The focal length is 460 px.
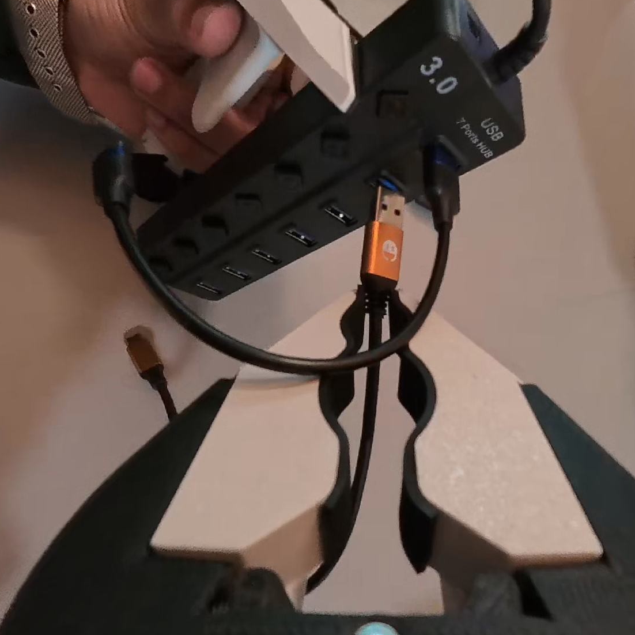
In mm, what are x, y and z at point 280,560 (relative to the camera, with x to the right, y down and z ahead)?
(-5, 35, 67)

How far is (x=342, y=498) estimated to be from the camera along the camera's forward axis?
0.238 ft

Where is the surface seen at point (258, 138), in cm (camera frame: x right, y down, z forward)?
(-1.8, -5.9, 16.1)

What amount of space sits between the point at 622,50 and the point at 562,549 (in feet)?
1.885

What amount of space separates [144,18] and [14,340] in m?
0.164

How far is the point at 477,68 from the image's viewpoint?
117mm

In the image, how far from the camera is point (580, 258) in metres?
0.369

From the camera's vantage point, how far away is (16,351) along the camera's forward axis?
10.01 inches

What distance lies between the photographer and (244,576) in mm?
61

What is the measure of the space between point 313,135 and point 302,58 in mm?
20

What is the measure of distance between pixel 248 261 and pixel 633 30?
1.765 ft

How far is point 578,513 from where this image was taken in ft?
0.207

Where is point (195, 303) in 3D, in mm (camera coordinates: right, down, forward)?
(-67, -7, 281)

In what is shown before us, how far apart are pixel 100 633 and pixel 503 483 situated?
2.25 inches

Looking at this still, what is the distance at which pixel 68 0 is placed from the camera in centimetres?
21.6

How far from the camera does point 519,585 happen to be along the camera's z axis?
0.057 meters

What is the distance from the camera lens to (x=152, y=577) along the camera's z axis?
0.207 ft
